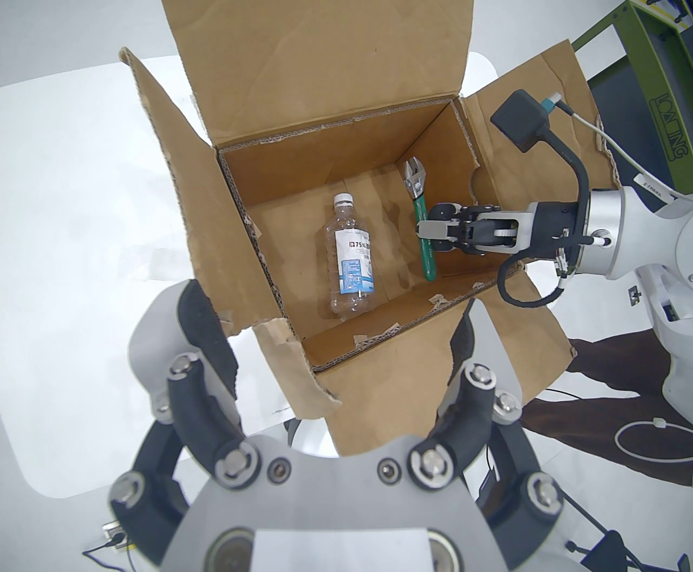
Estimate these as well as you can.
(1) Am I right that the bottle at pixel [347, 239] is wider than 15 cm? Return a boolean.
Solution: False
